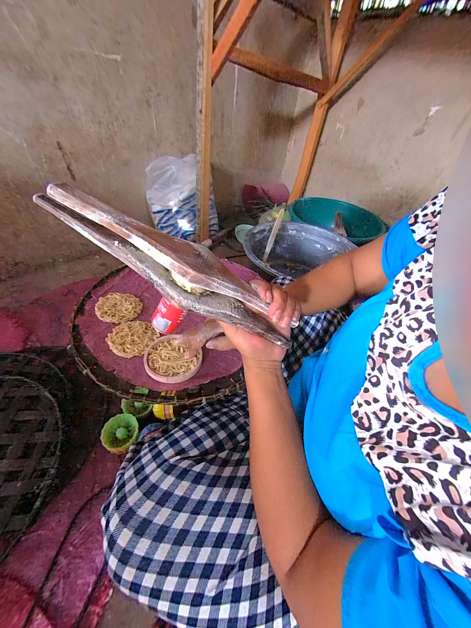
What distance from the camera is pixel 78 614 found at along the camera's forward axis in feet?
0.991

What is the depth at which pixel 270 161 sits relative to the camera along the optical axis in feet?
4.032

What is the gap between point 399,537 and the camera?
0.411 feet

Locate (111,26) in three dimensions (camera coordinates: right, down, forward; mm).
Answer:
(-325, -750, 577)

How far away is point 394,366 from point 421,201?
45.09 inches

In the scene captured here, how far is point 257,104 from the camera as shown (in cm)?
102.3

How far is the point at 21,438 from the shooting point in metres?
0.397

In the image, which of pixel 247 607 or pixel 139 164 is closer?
pixel 247 607

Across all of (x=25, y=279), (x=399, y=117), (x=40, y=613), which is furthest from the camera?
(x=399, y=117)

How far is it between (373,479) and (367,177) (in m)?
1.264

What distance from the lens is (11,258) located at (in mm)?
694

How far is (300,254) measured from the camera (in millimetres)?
937

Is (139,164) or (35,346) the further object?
(139,164)

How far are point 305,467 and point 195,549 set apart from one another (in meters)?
0.138

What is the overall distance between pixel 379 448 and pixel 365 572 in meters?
0.074

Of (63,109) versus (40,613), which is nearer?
(40,613)

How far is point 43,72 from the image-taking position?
1.759 ft

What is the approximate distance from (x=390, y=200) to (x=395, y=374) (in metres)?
1.166

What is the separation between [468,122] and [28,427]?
1.561 m

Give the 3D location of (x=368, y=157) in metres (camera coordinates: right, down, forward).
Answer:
(0.602, -0.709, 1.003)

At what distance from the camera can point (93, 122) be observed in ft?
2.132

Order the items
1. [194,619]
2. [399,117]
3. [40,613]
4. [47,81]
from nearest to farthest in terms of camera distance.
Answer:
[194,619]
[40,613]
[47,81]
[399,117]

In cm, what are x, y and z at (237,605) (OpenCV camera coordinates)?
(0.2, 28.8, 21.8)
